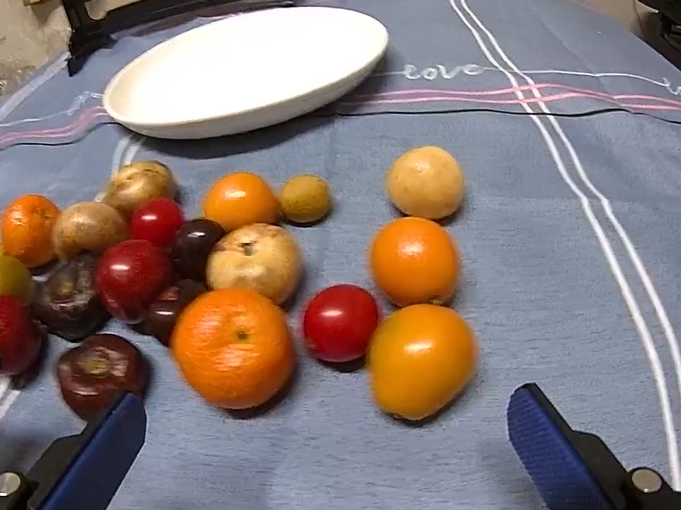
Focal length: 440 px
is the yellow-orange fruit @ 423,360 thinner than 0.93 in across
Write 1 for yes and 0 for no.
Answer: 0
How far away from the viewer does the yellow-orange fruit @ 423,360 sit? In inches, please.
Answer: The depth is 5.3 in.
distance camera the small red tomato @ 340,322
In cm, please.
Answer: Close to 15.8 cm.
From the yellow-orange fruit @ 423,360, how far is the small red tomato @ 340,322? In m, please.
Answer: The distance is about 0.036 m.
